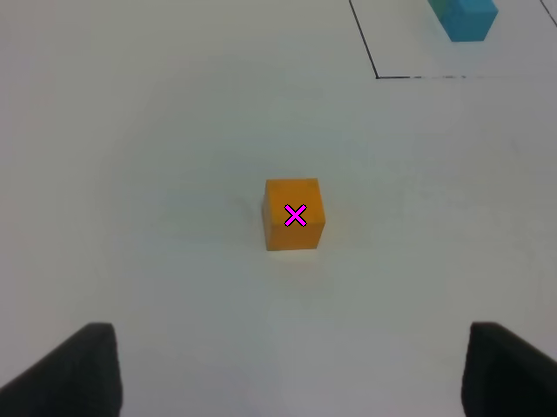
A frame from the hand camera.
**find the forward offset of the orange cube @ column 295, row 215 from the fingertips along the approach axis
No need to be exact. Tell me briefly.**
Approximately 9in.

